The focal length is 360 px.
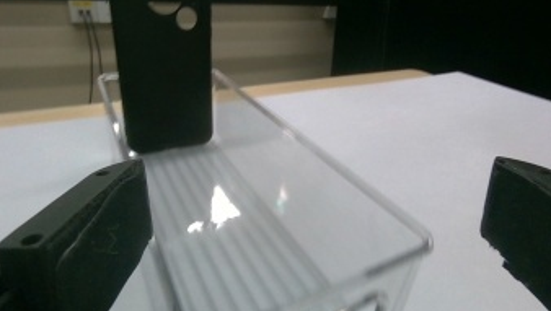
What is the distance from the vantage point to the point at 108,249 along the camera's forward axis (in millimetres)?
74

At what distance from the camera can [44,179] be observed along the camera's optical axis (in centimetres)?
28.5

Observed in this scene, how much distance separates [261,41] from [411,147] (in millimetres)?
1480

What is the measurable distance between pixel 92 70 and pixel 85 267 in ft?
4.946

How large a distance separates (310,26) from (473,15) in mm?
897

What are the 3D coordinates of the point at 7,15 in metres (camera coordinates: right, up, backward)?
(-0.879, 0.460, -1.157)

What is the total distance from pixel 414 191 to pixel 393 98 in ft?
0.813

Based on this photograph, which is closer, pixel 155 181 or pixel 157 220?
pixel 157 220

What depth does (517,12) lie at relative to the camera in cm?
98.8

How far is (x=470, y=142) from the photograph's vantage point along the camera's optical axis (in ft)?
1.327

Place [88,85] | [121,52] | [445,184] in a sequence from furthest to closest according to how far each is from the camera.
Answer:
[88,85], [445,184], [121,52]

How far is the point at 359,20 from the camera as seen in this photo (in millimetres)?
1458

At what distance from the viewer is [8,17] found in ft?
3.807

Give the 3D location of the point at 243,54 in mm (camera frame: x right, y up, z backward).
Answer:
(-154, 492, -1715)

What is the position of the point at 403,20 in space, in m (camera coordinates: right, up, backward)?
(0.513, 0.543, -1.396)

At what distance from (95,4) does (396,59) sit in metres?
1.189

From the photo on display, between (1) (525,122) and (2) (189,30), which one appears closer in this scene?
(2) (189,30)

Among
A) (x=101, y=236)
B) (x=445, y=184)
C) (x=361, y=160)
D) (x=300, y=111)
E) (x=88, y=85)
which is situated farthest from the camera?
(x=88, y=85)

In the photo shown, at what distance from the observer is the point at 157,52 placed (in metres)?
0.288

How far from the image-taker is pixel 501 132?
437mm

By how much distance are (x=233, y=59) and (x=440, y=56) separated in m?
0.916

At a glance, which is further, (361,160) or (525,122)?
(525,122)

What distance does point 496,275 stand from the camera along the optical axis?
0.224 metres
